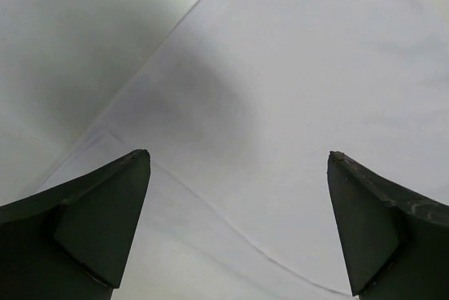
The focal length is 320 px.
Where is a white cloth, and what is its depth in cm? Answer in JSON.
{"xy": [313, 53], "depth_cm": 25.1}
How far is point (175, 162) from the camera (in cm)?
26.5
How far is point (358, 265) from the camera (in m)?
0.11
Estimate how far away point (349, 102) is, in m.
0.28
